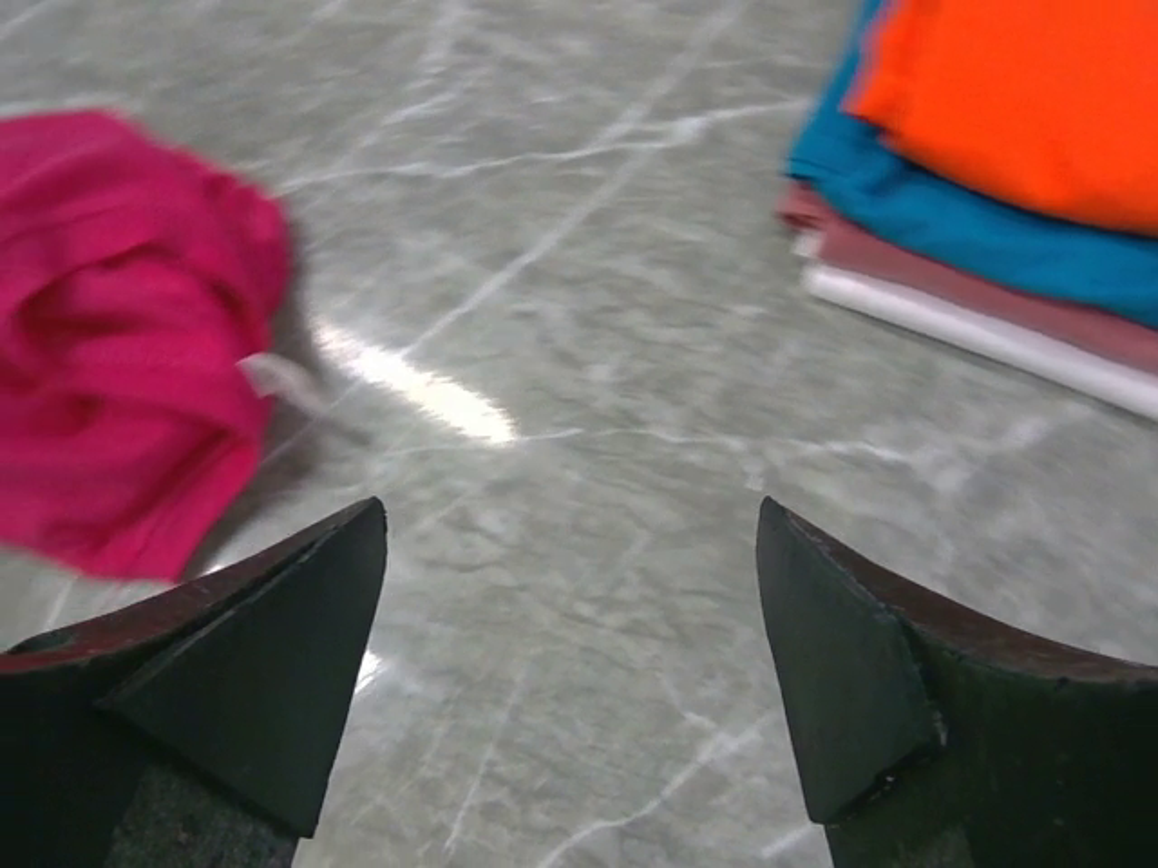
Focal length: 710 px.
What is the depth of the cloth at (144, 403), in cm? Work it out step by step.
Physical span ≈ 19.1 cm
Opposite edges: (144, 136), (144, 577)
Span in the image = 577 - 136 = 441 px
Distance = focal length * physical span / span in the image = 710 * 19.1 / 441 = 30.8 cm
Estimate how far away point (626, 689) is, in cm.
31.0
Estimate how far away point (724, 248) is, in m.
0.35
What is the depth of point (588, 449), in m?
0.33
